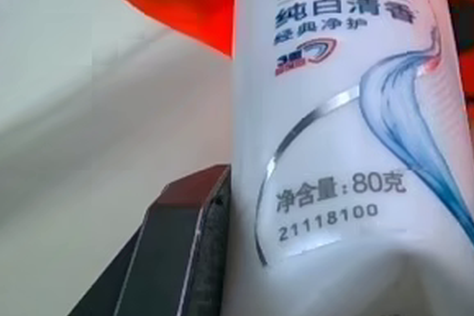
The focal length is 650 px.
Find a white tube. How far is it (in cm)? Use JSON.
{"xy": [361, 146], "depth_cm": 7.8}
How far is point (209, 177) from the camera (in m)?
0.088
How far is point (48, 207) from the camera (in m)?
0.251
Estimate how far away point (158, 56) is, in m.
0.299
